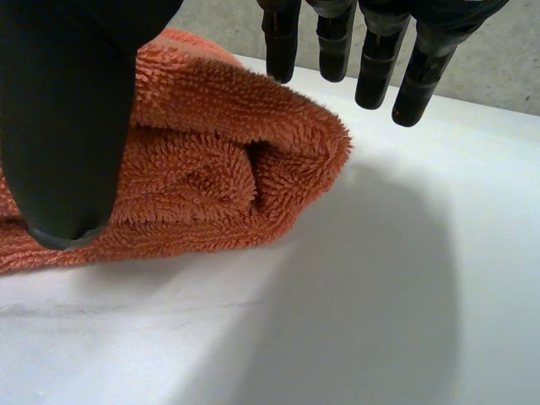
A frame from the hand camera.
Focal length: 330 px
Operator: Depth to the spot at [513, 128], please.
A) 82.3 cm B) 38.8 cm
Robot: B) 38.8 cm
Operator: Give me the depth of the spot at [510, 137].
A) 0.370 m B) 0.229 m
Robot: A) 0.370 m
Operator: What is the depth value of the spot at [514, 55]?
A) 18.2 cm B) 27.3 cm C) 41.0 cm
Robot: C) 41.0 cm
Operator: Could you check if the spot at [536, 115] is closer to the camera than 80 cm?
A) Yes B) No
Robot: A) Yes
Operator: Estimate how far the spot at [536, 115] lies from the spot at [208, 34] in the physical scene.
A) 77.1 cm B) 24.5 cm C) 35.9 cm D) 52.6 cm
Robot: D) 52.6 cm
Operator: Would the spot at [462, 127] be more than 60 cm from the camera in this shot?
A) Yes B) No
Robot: B) No
